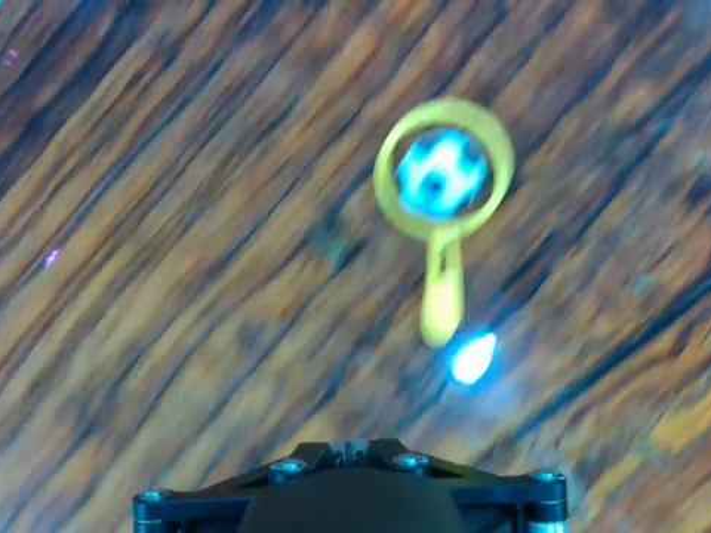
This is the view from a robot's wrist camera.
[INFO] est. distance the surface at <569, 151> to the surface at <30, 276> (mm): 261
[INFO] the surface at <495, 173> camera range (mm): 308
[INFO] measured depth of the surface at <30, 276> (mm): 324
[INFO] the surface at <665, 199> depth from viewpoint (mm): 306
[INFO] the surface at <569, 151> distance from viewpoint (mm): 304
